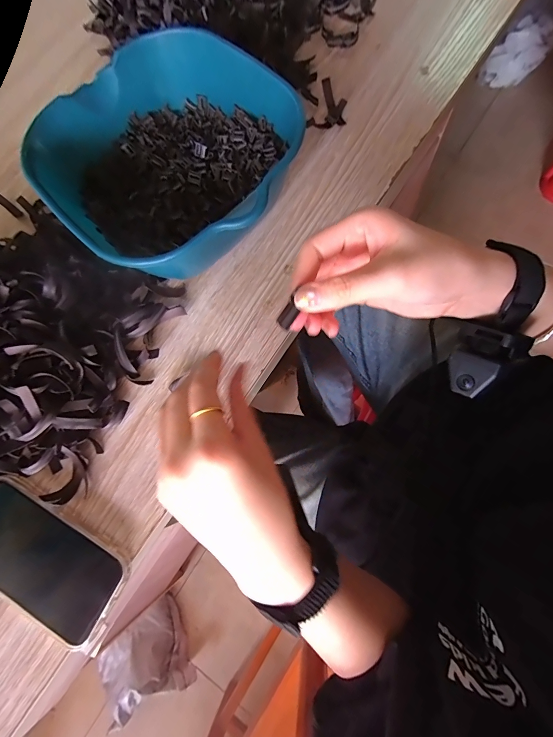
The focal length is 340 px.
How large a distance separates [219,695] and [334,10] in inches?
54.75

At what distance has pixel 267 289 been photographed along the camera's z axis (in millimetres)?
330

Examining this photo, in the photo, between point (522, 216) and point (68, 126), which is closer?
point (68, 126)

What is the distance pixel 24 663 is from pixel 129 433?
196 millimetres

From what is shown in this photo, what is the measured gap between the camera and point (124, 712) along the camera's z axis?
31.95 inches

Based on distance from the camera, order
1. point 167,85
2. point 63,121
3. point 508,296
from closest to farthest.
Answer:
point 508,296 → point 63,121 → point 167,85

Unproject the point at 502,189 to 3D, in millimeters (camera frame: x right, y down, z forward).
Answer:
(784, -620, 1181)

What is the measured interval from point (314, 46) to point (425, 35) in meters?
0.128

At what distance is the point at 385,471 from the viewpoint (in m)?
0.374

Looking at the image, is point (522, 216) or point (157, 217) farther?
point (522, 216)

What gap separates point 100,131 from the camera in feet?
1.106

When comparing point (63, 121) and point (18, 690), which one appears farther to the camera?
point (63, 121)

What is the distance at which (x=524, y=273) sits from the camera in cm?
21.8

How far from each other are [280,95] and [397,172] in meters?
0.140

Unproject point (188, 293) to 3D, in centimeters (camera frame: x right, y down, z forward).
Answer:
(-8.9, -7.5, 34.1)

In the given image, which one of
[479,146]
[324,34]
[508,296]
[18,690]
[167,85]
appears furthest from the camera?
[479,146]

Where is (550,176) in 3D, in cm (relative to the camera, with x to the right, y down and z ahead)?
(89.2, -62.5, 110.8)

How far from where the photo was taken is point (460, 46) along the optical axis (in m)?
0.388

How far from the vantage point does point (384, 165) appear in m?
0.359

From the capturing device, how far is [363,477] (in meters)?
0.394

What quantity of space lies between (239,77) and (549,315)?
33.2 cm

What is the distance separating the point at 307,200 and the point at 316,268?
184 mm

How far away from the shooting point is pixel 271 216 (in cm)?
35.4
